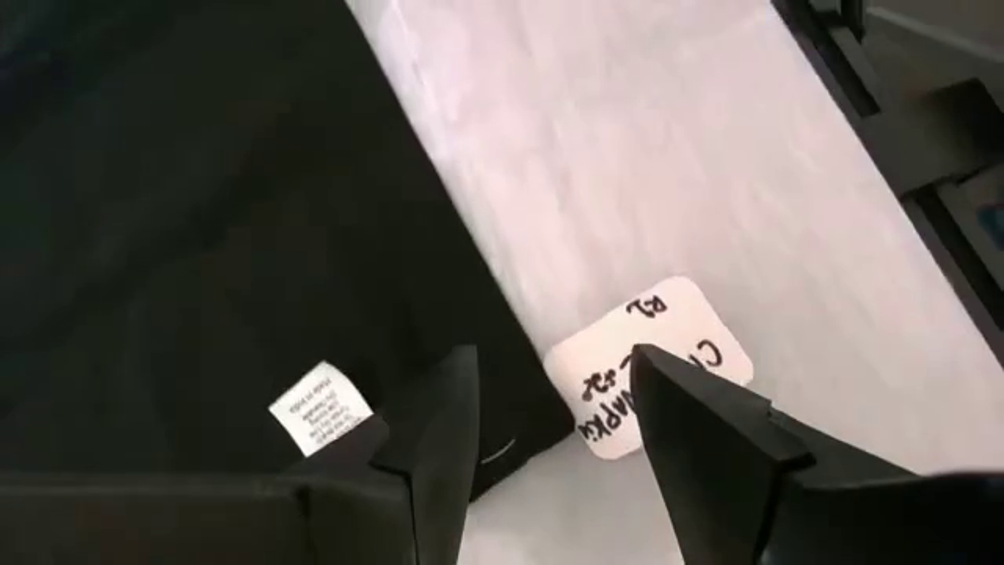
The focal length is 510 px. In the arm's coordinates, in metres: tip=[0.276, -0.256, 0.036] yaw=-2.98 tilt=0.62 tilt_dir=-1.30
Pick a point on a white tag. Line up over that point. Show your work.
White tag: pixel (322, 407)
Spot straight below the gripper: (552, 390)
Gap right in the image ≈ -0.072 m
Gap up in the image ≈ -0.003 m
Image right, in the arm's axes = (cos(yaw), sin(yaw)) = (cos(-2.98), sin(-2.98)) = (-0.987, -0.161)
Image up, in the arm's axes = (-sin(yaw), cos(yaw)) = (0.161, -0.987)
Move = gap right × image right + gap up × image up = -0.072 × (-0.987, -0.161) + (-0.003) × (0.161, -0.987) = (0.071, 0.015) m
Target = tip + move = (0.276, -0.256) + (0.071, 0.015) = (0.347, -0.241) m
Distance to move = √(0.071² + 0.015²) = 0.073 m
Already lined up (within 0.02 m)? 0.073 ≥ 0.02, so no
